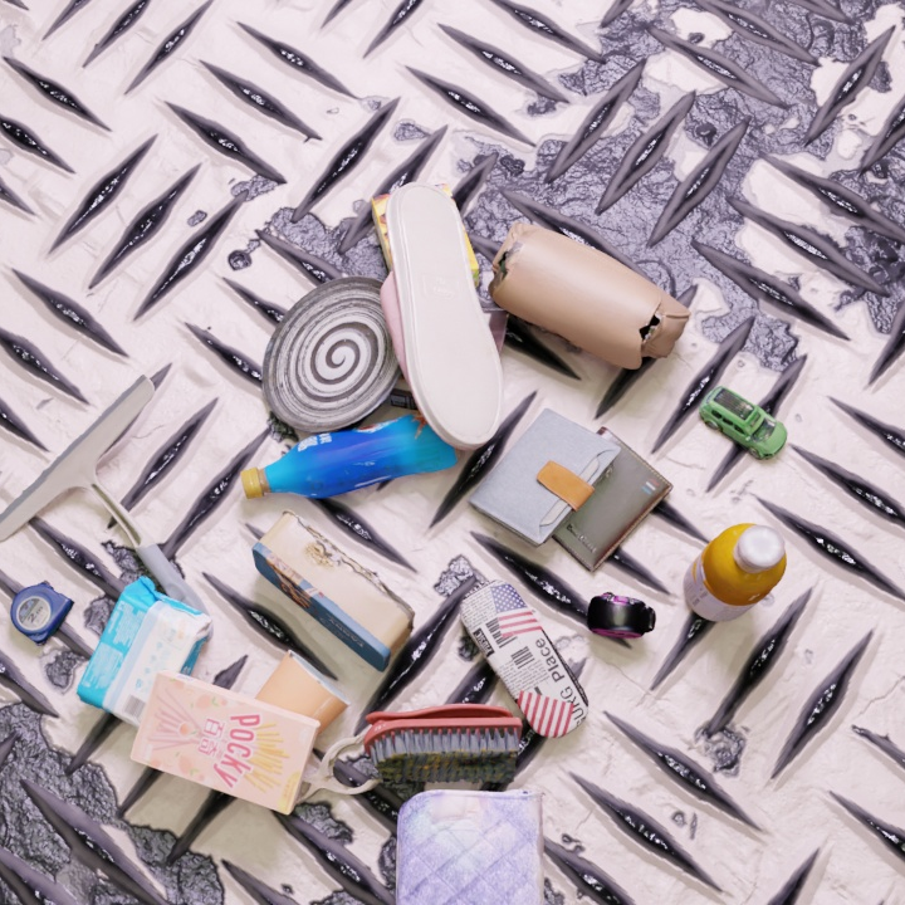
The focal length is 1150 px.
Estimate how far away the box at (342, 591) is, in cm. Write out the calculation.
Edges: (265, 531), (403, 644)
Physical size ≈ 17.2 cm
Apparent size = √((403 - 265)² + (644 - 531)²) = 178 px
Distance from the camera = focal length × physical size / apparent size = 1150 × 17.2 / 178 = 111.1 cm
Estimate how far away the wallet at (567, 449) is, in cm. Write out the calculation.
Edges: (584, 427), (503, 524)
Physical size ≈ 12.6 cm
Apparent size = √((584 - 503)² + (524 - 427)²) = 126 px
Distance from the camera = focal length × physical size / apparent size = 1150 × 12.6 / 126 = 115.0 cm
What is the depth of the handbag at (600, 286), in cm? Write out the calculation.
Edges: (497, 253), (675, 344)
Physical size ≈ 20.1 cm
Apparent size = √((675 - 497)² + (344 - 253)²) = 200 px
Distance from the camera = focal length × physical size / apparent size = 1150 × 20.1 / 200 = 115.6 cm
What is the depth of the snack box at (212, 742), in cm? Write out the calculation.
Edges: (142, 712), (305, 768)
Physical size ≈ 15.8 cm
Apparent size = √((305 - 142)² + (768 - 712)²) = 172 px
Distance from the camera = focal length × physical size / apparent size = 1150 × 15.8 / 172 = 105.6 cm
